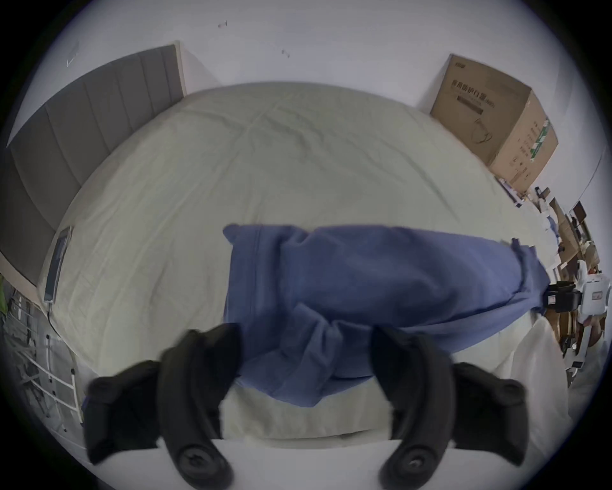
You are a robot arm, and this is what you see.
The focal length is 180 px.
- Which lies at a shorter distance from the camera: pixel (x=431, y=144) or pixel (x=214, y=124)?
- Pixel (x=214, y=124).
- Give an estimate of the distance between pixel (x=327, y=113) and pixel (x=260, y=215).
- 38.9 centimeters.
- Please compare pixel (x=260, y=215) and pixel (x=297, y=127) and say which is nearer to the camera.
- Pixel (x=260, y=215).
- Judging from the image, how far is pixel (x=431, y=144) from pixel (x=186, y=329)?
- 66.7 centimeters.
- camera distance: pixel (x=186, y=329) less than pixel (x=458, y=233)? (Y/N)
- Y.
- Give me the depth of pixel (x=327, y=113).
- 39.6 centimeters.
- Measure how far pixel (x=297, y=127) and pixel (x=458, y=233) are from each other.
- 36.0 centimeters.
